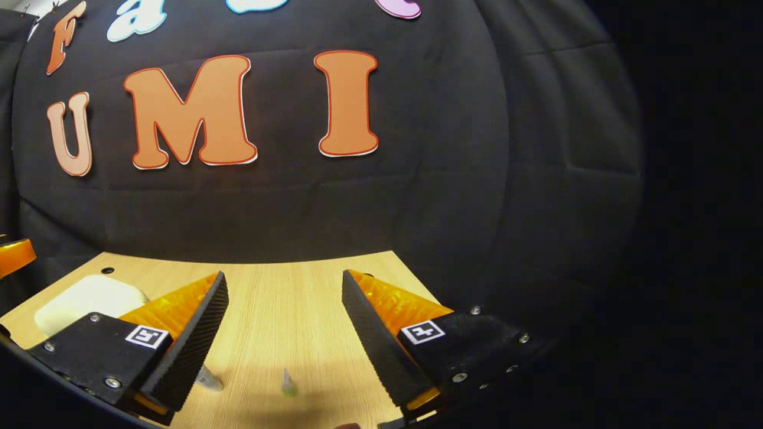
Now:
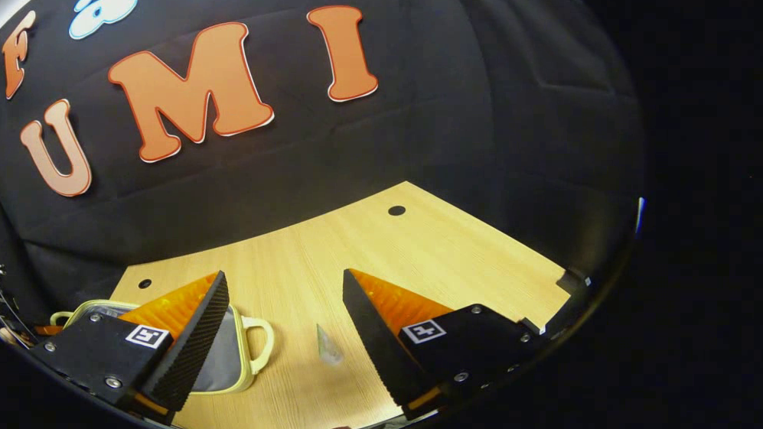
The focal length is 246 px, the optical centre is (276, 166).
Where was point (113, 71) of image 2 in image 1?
[128, 80]
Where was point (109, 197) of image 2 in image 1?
[101, 187]
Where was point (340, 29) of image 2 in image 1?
[348, 78]
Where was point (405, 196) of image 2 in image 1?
[379, 264]
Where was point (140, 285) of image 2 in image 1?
[103, 270]
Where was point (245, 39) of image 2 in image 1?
[245, 74]
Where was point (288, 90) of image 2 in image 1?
[277, 134]
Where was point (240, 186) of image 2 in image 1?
[211, 214]
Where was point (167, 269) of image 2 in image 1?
[133, 265]
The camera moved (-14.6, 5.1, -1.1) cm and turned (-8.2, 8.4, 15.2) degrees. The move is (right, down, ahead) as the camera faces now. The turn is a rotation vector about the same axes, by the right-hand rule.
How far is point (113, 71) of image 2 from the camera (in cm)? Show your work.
Same point in image 1: (128, 80)
Lens distortion: too large to triangulate
Depth by eye ~ 47.2 cm
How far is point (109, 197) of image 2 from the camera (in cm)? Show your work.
Same point in image 1: (101, 187)
Lens distortion: too large to triangulate
Depth by eye ~ 59.5 cm
